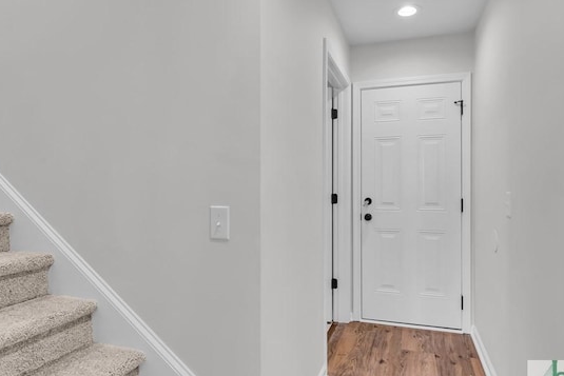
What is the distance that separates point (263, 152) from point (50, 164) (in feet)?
3.48

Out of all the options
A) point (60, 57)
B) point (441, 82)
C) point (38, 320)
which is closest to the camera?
point (38, 320)

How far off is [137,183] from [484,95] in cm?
223

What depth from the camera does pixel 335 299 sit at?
3.27 meters

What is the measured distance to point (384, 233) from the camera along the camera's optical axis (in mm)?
3157

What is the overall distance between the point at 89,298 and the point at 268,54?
1298 millimetres

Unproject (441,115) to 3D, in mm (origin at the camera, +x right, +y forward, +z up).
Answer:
(1273, 2967, 581)

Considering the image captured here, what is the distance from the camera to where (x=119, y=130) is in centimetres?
163

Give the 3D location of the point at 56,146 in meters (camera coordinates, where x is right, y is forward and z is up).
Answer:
(-1.02, 1.77, 0.19)

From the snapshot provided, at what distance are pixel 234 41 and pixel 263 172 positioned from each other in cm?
50

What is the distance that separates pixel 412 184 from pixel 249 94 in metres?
2.07

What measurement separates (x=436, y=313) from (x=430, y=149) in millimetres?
1330

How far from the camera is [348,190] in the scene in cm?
320

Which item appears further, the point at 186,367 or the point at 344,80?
the point at 344,80

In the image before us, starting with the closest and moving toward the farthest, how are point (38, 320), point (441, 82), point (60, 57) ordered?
point (38, 320) < point (60, 57) < point (441, 82)

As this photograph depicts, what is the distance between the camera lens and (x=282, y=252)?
161cm

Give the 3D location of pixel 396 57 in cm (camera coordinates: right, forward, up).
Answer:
(95, 309, 108)

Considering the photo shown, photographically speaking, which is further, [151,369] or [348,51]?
[348,51]

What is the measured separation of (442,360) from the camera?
2.51 metres

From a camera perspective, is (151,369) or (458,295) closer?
(151,369)

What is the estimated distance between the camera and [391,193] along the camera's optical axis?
312cm

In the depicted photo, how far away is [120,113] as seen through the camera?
1633 millimetres

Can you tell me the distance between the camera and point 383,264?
318 centimetres
